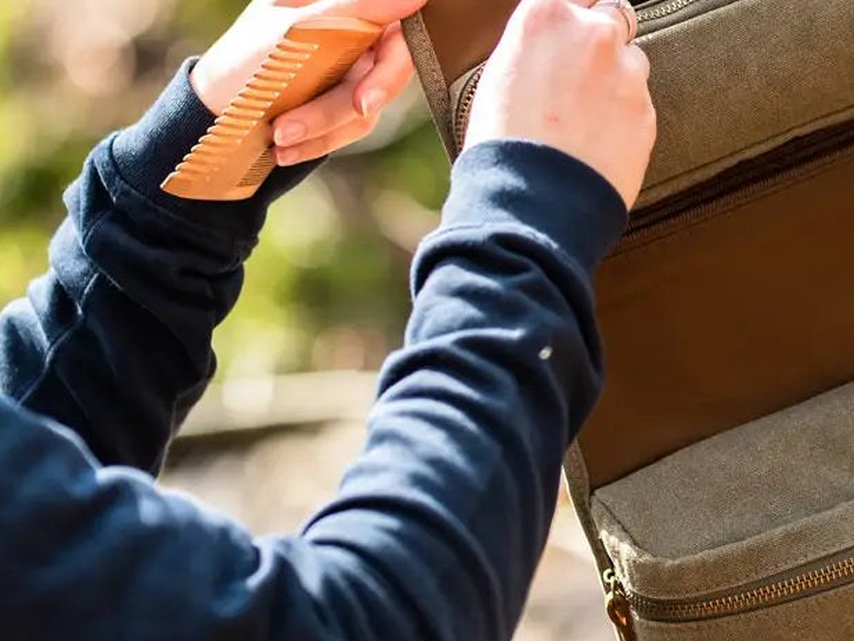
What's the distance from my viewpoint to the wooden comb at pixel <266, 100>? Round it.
1.2 m from the camera.
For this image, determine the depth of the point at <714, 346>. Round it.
1.2 m from the camera.
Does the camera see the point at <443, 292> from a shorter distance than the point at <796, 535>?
Yes
